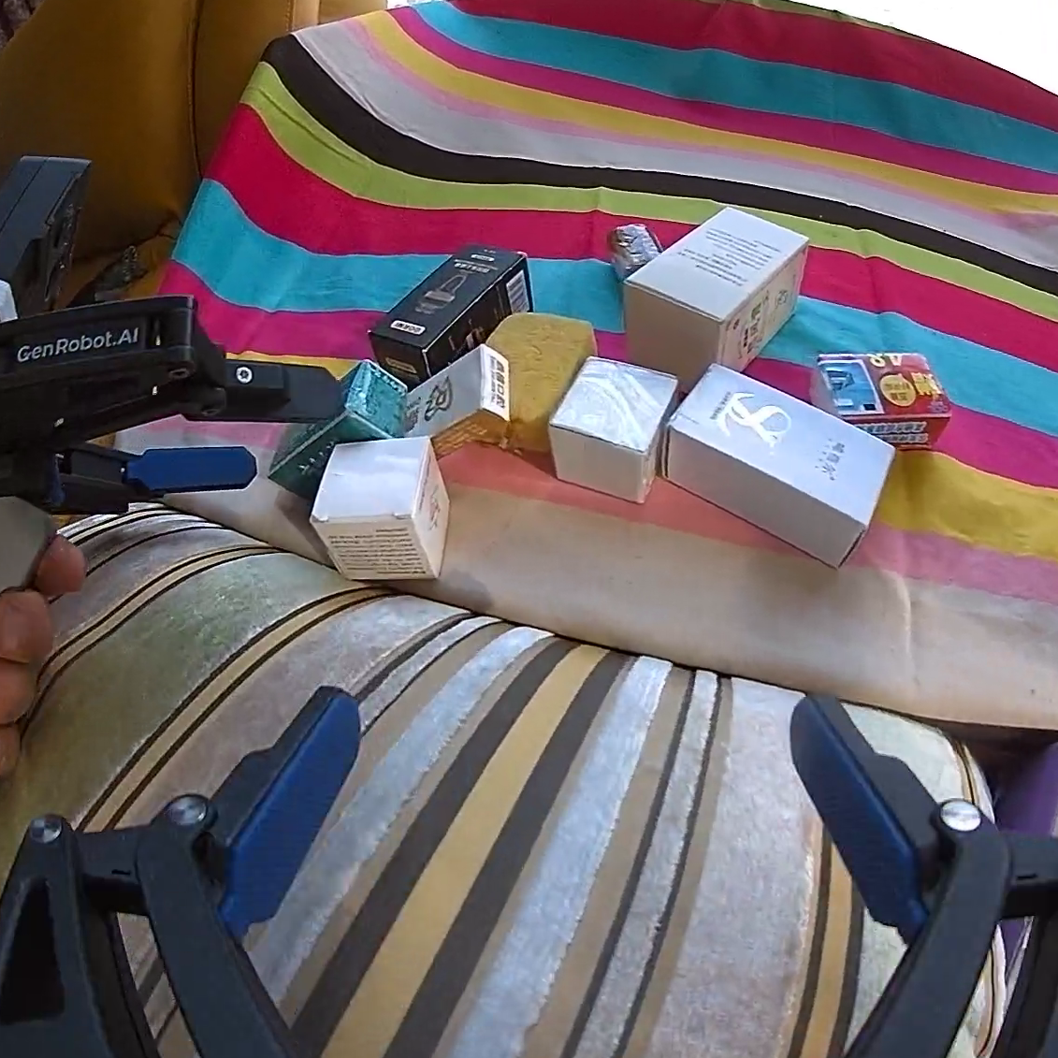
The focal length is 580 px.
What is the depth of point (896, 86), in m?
0.38
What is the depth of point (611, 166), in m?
0.40
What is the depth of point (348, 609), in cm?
18.8
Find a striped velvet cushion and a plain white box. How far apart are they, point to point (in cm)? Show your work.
Striped velvet cushion: at (570, 921), depth ≈ 9.7 cm
Plain white box: at (378, 516), depth ≈ 18.8 cm
Gap across the image ≈ 10.6 cm
Depth gap = 18.8 - 9.7 = 9.1 cm
Total distance = sqrt(gap across the image^2 + depth gap^2) = sqrt(10.6^2 + 9.1^2) = 14.0 cm
